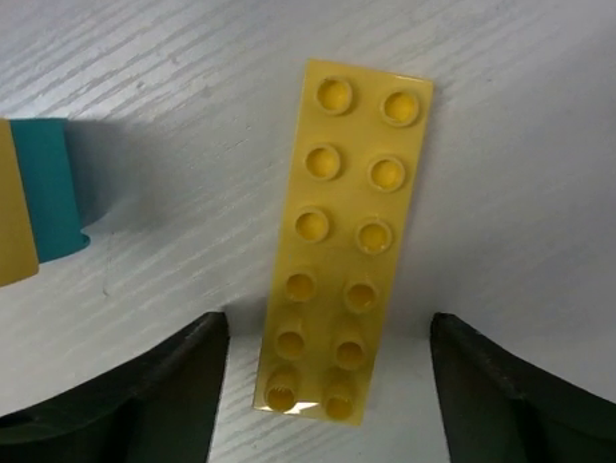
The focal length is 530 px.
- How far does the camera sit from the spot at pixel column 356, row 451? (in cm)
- 15.7 centimetres
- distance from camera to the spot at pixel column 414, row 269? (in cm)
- 14.4 centimetres
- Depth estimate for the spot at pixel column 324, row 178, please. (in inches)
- 5.1 inches
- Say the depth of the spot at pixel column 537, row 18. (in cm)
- 13.0 centimetres
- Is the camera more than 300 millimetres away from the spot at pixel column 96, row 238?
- No
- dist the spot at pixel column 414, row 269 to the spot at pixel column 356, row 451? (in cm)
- 6.0 centimetres
